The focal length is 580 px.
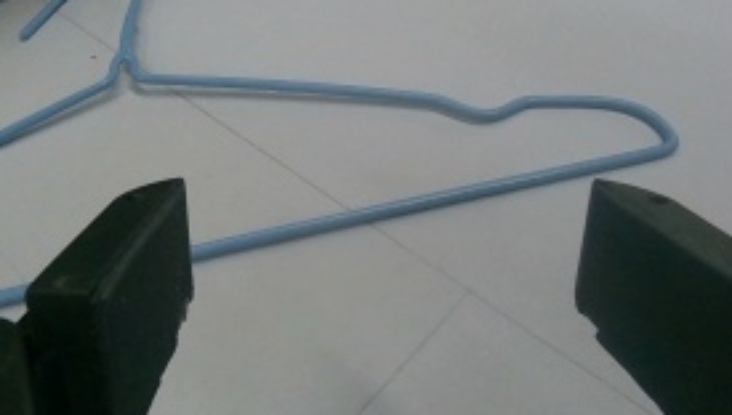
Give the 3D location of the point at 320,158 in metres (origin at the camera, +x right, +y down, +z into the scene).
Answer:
(-0.017, -0.019, 0.218)

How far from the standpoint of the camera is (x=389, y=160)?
0.217m

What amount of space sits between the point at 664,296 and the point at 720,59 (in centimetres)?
21.5

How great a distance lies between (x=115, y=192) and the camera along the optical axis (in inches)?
8.16

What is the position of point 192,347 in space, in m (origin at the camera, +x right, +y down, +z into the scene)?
(-0.051, 0.041, 0.169)

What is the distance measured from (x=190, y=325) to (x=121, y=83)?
12.8 cm

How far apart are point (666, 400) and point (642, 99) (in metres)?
0.182

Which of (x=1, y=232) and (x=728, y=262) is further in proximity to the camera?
(x=1, y=232)

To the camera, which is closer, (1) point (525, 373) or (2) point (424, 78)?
(1) point (525, 373)

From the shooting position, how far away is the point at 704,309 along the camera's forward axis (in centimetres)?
7.6

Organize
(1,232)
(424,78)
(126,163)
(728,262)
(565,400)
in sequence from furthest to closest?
(424,78), (126,163), (1,232), (565,400), (728,262)

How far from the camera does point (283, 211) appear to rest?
20.2 cm

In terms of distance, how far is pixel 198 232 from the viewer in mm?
196

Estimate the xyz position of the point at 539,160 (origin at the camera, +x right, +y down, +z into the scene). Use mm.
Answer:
(63, -17, 216)

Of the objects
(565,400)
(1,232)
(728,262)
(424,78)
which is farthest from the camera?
(424,78)

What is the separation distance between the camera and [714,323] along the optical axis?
0.243ft

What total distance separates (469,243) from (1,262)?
0.157m

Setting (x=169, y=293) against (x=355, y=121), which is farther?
(x=355, y=121)

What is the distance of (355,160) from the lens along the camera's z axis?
0.217 meters

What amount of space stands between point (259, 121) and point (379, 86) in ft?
0.174

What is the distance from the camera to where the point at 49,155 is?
22.0cm

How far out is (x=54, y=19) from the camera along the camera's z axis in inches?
10.99

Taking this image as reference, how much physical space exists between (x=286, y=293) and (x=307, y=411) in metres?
0.037
